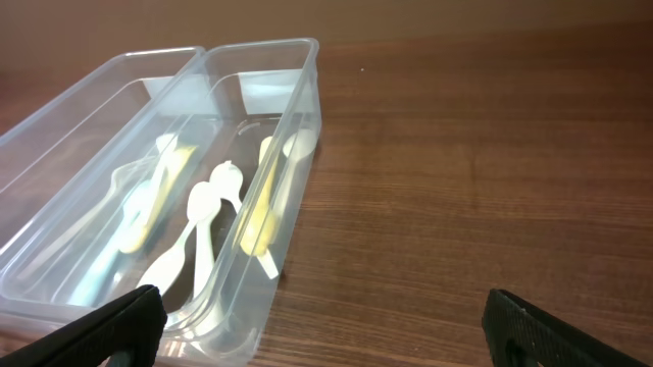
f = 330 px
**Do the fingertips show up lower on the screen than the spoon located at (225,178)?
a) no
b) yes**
b) yes

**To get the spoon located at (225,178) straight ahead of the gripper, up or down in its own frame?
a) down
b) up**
a) down

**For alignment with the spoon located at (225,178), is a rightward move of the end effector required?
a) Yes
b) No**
b) No

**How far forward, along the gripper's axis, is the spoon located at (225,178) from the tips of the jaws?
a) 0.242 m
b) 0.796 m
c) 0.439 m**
a) 0.242 m

